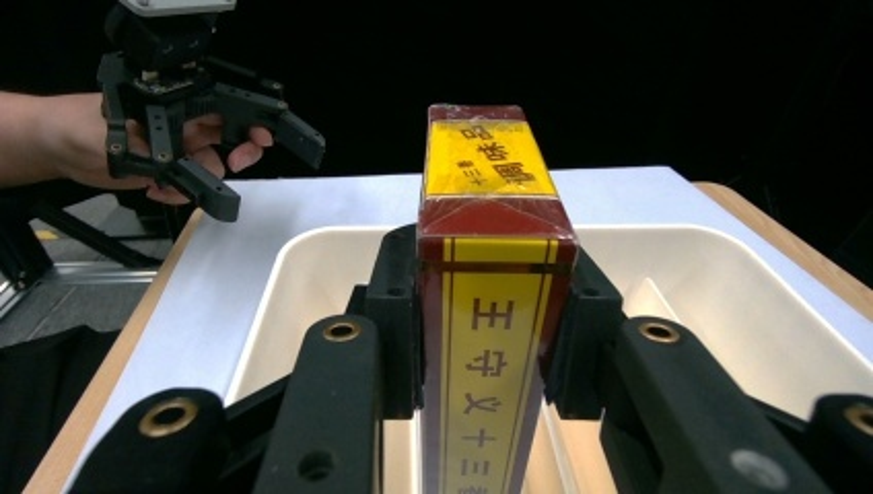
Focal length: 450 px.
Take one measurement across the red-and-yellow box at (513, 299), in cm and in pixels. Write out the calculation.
True span ≈ 2.4 cm
Edge pixels: (421, 299), (565, 299)
Span in pixels = 565 − 421 = 144 px
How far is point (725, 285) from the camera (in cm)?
23.5
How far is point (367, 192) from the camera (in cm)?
44.7
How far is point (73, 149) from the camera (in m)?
0.30
